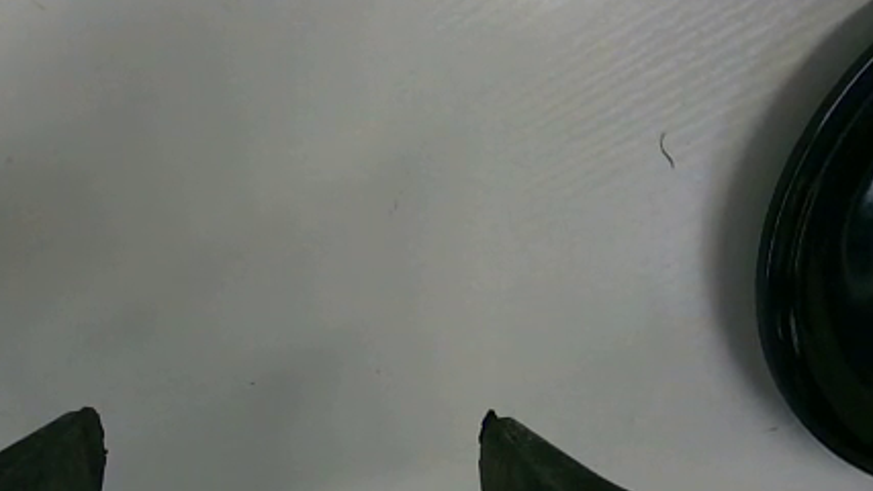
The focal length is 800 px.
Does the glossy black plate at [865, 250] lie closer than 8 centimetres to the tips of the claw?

No

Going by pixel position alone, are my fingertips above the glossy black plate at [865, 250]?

No

